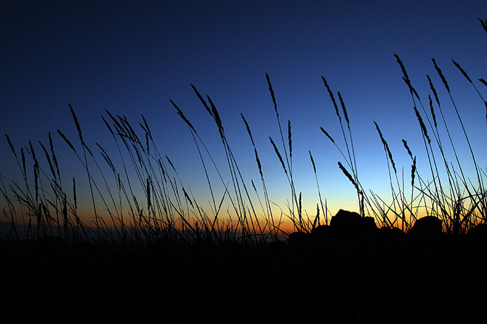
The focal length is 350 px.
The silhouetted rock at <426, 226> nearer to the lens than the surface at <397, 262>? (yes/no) No
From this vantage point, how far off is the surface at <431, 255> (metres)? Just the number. 1.196
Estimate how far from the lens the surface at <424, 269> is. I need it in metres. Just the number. 1.141
